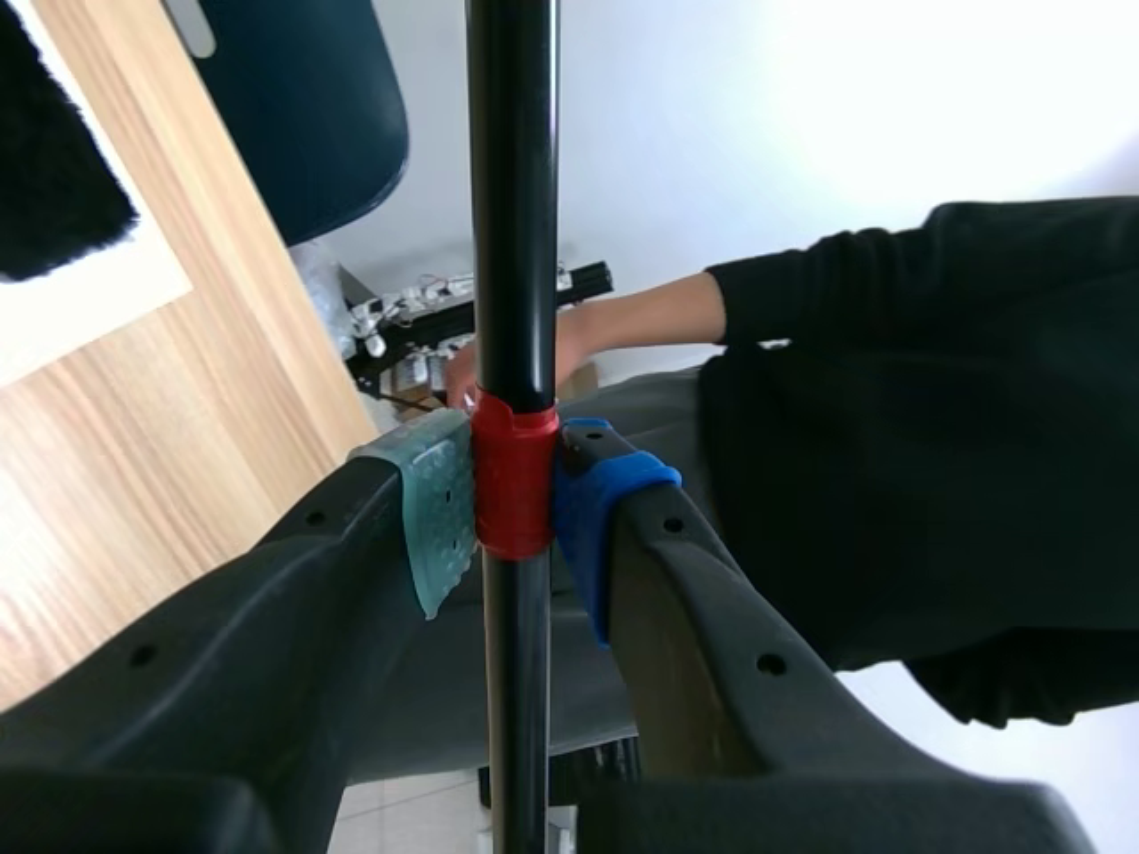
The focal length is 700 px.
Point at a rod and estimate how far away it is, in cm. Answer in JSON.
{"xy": [509, 269], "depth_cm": 10.6}
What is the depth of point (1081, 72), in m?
1.58
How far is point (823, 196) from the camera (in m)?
1.81
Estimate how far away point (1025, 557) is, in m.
0.52
